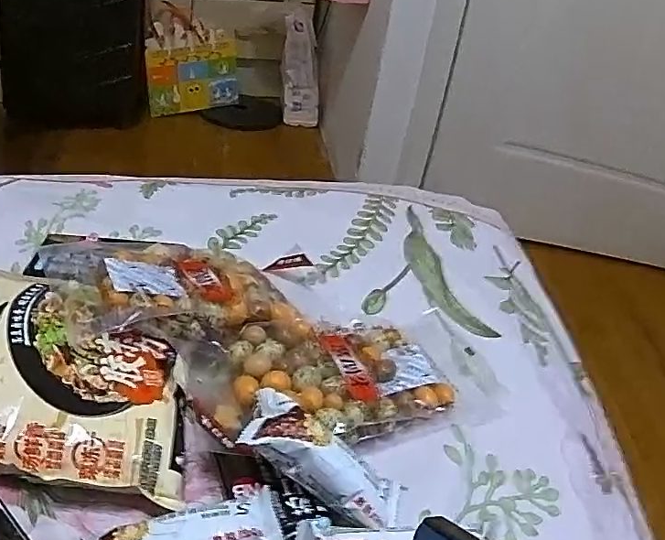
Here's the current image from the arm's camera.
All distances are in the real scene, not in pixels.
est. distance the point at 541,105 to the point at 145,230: 1.1 m
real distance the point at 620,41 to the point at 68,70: 1.3 m
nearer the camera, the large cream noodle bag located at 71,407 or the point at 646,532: The large cream noodle bag located at 71,407
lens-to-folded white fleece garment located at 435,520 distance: Not in view
